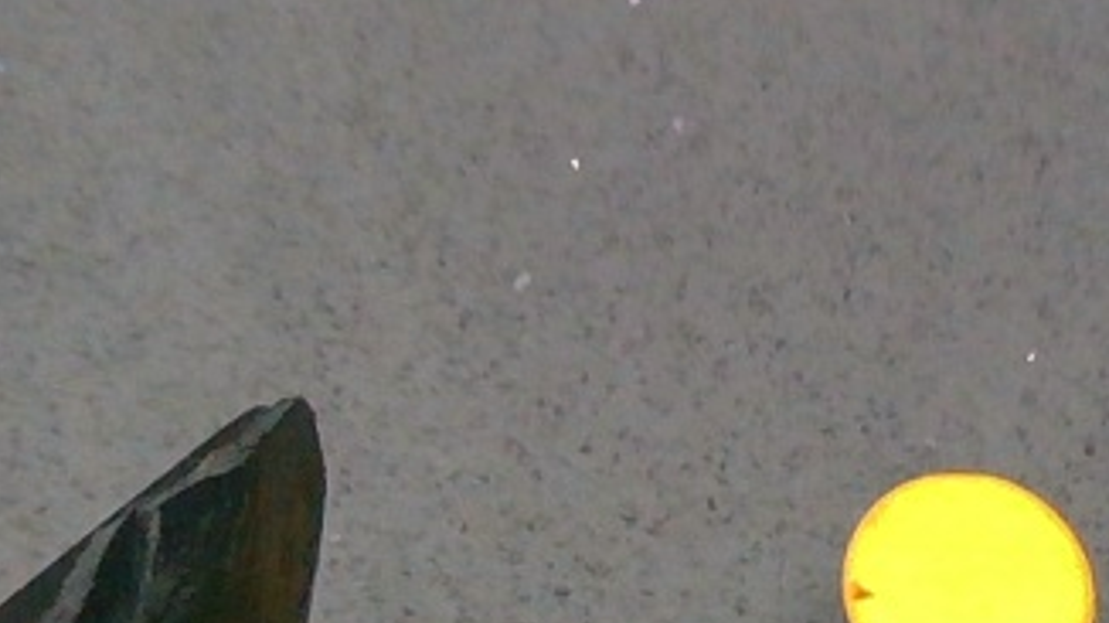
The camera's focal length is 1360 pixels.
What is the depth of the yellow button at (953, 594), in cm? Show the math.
Physical span ≈ 3.8 cm
Edge pixels: (845, 594), (1097, 594)
Apparent span = 1097 - 845 = 252 px
Depth = focal length * physical span / apparent span = 1360 * 3.8 / 252 = 20.5 cm
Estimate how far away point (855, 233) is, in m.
0.36
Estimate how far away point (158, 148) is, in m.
0.38
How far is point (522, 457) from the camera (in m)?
0.31
